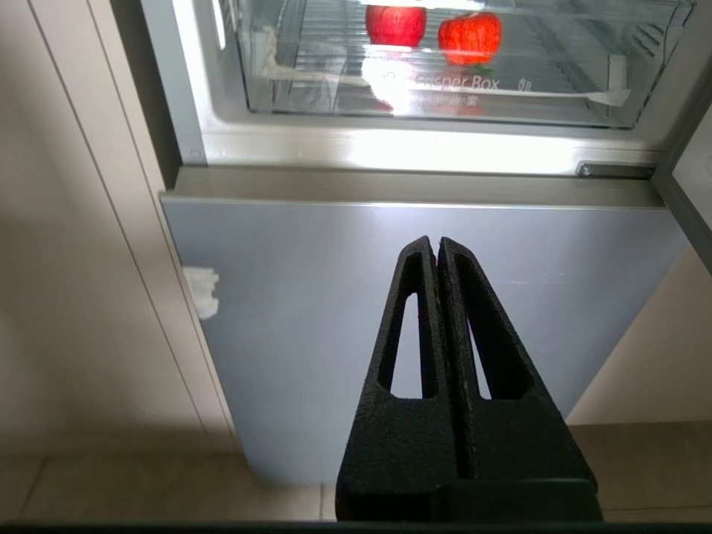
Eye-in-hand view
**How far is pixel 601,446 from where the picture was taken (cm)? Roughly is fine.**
111 centimeters

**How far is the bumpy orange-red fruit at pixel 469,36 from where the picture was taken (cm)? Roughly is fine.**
56 centimeters

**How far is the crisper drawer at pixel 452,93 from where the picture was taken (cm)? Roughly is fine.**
55 centimeters

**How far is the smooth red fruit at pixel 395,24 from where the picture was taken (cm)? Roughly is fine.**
57 centimeters

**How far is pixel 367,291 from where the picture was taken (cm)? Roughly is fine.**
61 centimeters

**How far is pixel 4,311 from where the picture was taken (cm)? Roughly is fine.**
76 centimeters

